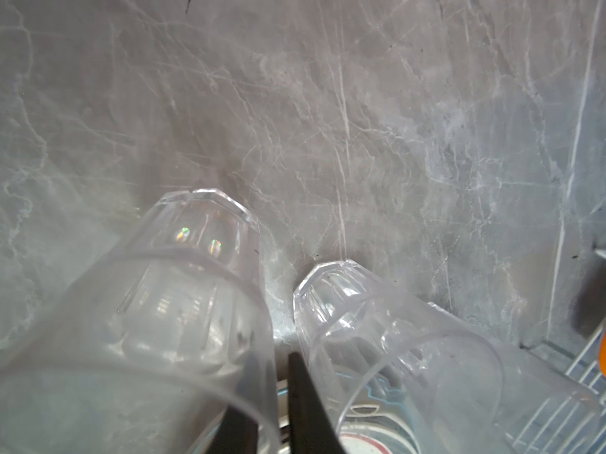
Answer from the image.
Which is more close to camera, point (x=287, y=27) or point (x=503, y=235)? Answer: Point (x=287, y=27), I think.
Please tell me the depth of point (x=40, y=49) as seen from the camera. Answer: Maybe 0.105 m.
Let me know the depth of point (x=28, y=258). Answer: Approximately 0.125 m.
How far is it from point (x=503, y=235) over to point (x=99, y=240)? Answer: Straight line: 0.302 m.
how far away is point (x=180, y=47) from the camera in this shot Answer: The depth is 0.124 m.
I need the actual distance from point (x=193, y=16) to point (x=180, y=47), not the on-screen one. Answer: Around 0.015 m.
